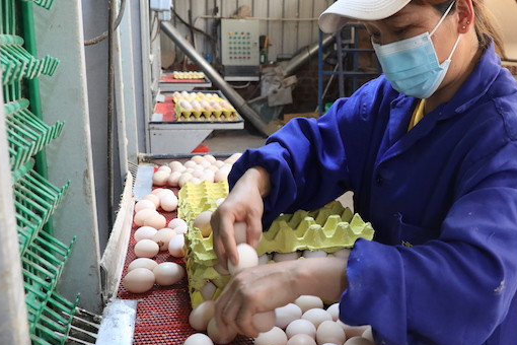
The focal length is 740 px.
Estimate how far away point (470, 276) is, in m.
0.890
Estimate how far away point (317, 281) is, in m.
0.912
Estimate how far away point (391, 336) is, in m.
0.887
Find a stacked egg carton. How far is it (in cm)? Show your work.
Pixel: (274, 239)
Endpoints: (187, 244), (371, 227)
Size in the image = sqrt((371 - 187)^2 + (244 - 227)^2) = 185 px
Actual size: about 30.5 cm
Depth = focal length * actual size / size in the image = 740 * 30.5 / 185 = 122.0 cm
